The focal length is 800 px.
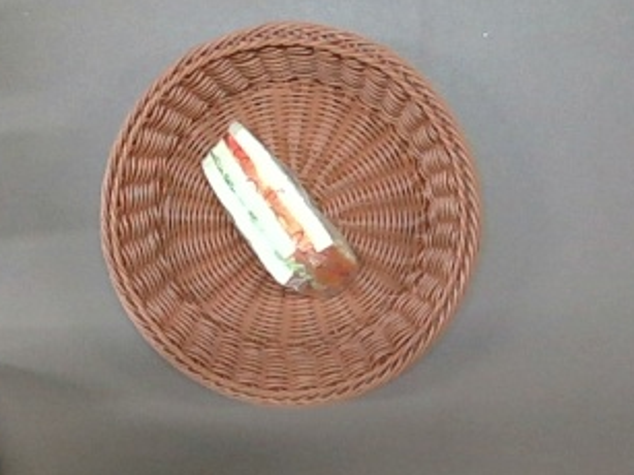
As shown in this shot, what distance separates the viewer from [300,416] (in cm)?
69.7

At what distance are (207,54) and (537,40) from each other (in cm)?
26.2

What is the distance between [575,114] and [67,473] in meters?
0.539

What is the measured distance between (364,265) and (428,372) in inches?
4.45

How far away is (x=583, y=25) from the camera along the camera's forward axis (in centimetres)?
65.9

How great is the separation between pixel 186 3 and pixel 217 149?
0.408ft

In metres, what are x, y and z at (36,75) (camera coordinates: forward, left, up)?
(0.668, 0.229, 0.130)

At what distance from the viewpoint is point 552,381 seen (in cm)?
69.1

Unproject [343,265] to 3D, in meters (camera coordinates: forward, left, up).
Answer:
(0.567, -0.019, -0.021)

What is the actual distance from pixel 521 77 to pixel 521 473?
1.119ft

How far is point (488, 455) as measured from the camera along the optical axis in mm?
699

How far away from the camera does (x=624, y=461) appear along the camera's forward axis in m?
0.698

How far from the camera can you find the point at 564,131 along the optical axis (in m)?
0.668

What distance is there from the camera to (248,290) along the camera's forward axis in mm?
672

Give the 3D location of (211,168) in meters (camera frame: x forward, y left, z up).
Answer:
(0.628, 0.081, 0.052)

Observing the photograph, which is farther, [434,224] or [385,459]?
[385,459]

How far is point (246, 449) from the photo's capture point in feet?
2.301

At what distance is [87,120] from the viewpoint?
2.203 ft

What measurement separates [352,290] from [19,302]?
0.946ft

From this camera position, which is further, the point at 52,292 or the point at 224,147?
the point at 52,292
